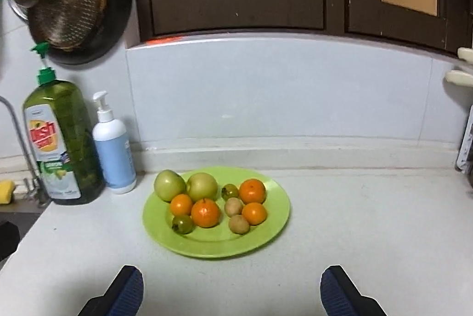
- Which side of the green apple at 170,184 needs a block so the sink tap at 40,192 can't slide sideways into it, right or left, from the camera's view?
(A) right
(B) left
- B
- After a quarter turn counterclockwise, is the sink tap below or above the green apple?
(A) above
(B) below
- B
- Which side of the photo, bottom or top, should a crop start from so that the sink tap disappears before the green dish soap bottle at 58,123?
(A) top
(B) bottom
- B
